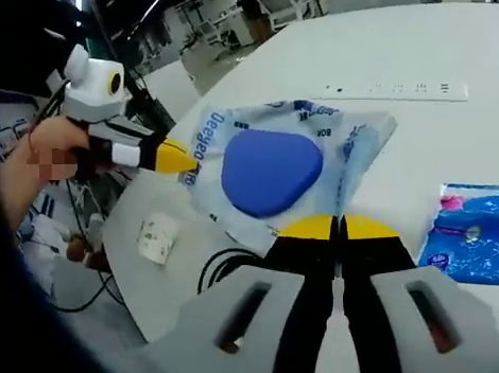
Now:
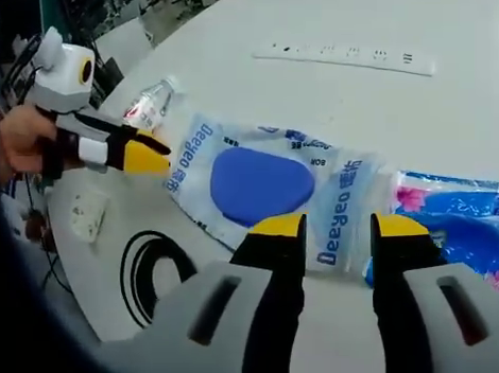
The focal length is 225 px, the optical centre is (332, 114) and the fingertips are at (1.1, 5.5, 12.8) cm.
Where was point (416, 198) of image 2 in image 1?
[456, 203]
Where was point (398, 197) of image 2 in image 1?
[441, 203]
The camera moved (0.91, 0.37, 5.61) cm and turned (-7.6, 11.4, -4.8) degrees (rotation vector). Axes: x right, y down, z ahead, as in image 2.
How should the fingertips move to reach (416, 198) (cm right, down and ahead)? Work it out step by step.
Match in image 1: (456, 203)
Lens distortion: too large to triangulate
Depth by eye ≈ 17.0 cm
Right of the camera ≈ 7.1 cm
Down from the camera ≈ 7.1 cm
Offset = (right, down, depth) - fingertips = (7.1, 7.1, 17.0) - (1.1, 5.5, 12.8) = (6.0, 1.6, 4.2) cm
Between the fingers? no
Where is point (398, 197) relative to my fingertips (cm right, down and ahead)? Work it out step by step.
Match in image 1: (441, 203)
Lens distortion: too large to triangulate
Depth by eye ≈ 17.1 cm
Right of the camera ≈ 5.5 cm
Down from the camera ≈ 6.9 cm
Offset = (right, down, depth) - fingertips = (5.5, 6.9, 17.1) - (1.1, 5.5, 12.8) = (4.4, 1.4, 4.3) cm
Between the fingers? no
